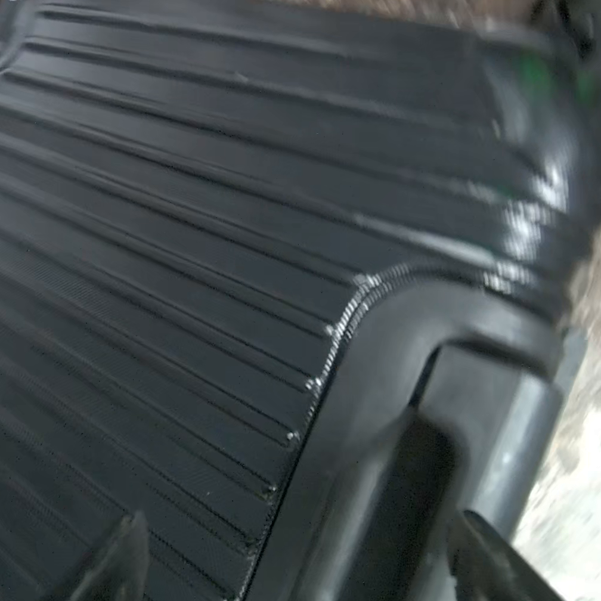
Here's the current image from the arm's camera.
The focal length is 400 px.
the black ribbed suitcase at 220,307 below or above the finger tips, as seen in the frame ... Above
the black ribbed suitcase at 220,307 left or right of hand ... Left
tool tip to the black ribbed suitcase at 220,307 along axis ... 74 mm
